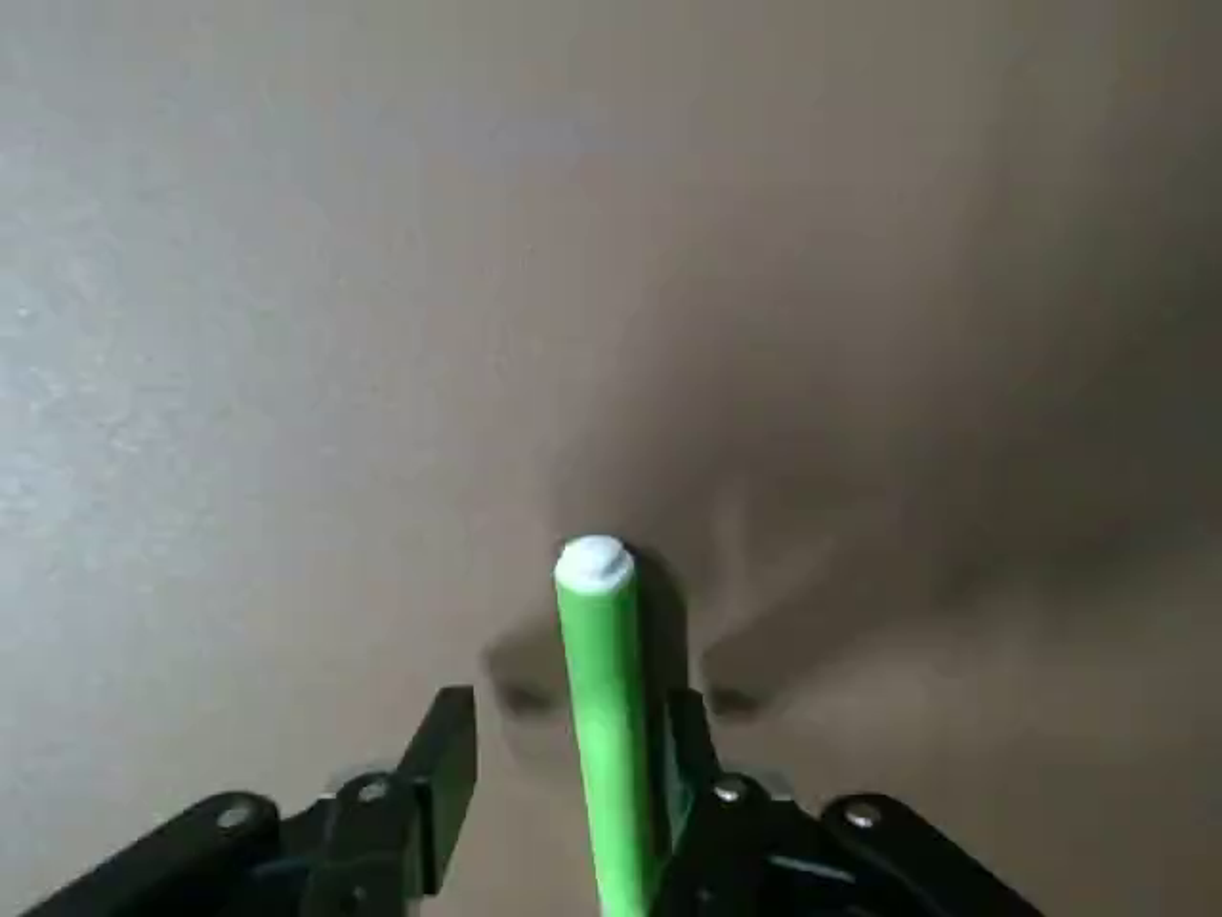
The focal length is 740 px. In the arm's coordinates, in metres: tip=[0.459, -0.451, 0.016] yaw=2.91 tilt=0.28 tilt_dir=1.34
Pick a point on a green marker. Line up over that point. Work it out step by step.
Green marker: pixel (611, 709)
Going straight down, the gripper lands at: (573, 720)
Gap right in the picture: about 0.008 m
Gap up in the picture: about 0.005 m
Picture right, in the arm's axes = (cos(yaw), sin(yaw)) = (cos(2.91), sin(2.91)) = (-0.973, 0.230)
Picture up, in the arm's axes = (-sin(yaw), cos(yaw)) = (-0.230, -0.973)
Move = gap right * picture right + gap up * picture up = 0.008 * (-0.973, 0.230) + 0.005 * (-0.230, -0.973) = (-0.009, -0.003) m
Goal = tip + move = (0.459, -0.451) + (-0.009, -0.003) = (0.450, -0.454) m
Length of the move = sqrt((-0.009)^2 + (-0.003)^2) = 0.009 m
Lined up before the move (within 0.02 m)? 0.009 < 0.02, so yes
